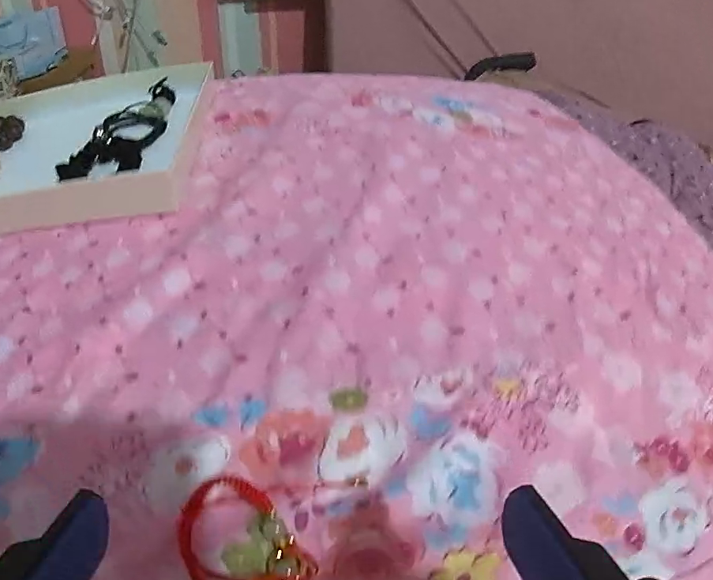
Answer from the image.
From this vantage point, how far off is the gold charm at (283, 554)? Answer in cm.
It's 14.9 cm away.

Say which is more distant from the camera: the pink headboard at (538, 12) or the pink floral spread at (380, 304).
The pink headboard is farther.

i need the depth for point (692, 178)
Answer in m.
Looks like 0.755 m.

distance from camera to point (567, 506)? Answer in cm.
The camera is 16.9 cm from point (567, 506).

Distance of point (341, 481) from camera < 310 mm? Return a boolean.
true

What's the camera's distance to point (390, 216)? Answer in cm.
29.9 cm or so.

